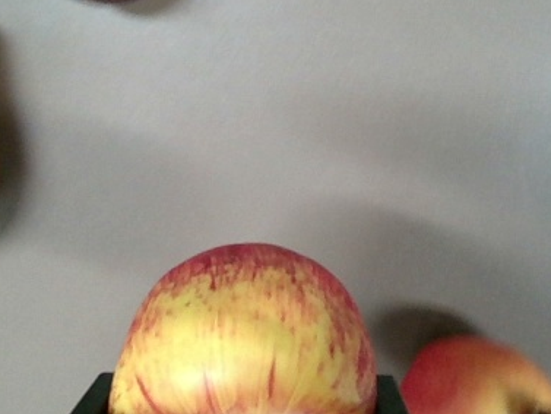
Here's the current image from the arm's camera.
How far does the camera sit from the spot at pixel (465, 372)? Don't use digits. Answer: twenty-five centimetres
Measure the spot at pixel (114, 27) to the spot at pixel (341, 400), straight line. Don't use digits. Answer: twenty-two centimetres
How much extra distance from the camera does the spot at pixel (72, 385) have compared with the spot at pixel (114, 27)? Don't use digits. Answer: five centimetres
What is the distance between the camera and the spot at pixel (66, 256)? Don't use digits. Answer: thirty-one centimetres
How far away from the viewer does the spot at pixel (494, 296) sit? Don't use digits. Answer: twenty-nine centimetres
